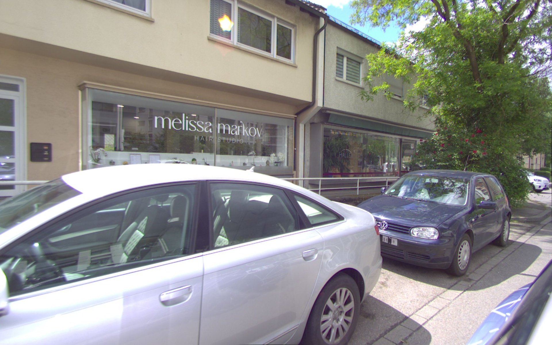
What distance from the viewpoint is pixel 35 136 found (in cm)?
614

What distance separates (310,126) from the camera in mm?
11542

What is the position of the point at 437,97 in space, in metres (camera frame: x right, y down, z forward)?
(6.00, -2.51, 10.35)

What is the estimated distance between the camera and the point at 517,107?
939 centimetres

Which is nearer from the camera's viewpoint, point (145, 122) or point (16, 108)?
point (16, 108)

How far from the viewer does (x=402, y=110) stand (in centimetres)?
1444

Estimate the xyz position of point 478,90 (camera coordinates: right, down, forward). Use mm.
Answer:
(6577, -2421, 9118)

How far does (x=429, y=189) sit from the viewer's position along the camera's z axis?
607cm

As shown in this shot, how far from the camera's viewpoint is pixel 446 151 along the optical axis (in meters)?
10.4

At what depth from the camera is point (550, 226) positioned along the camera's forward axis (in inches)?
300

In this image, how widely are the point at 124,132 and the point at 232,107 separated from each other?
7035mm

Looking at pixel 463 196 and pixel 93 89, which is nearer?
pixel 463 196

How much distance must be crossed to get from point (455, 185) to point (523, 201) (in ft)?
25.3

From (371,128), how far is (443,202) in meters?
9.15

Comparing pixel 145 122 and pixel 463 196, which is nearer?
pixel 463 196

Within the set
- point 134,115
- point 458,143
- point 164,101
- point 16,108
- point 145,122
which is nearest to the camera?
point 16,108

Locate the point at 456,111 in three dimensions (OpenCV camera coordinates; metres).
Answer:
(7.77, -2.34, 12.05)

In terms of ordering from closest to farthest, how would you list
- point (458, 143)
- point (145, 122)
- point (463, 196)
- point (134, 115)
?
1. point (463, 196)
2. point (458, 143)
3. point (134, 115)
4. point (145, 122)

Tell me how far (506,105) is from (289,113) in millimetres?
7785

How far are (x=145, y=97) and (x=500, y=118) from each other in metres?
11.9

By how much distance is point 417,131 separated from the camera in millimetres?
16294

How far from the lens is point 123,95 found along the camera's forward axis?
22.4 ft

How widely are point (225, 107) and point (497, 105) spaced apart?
32.3 ft
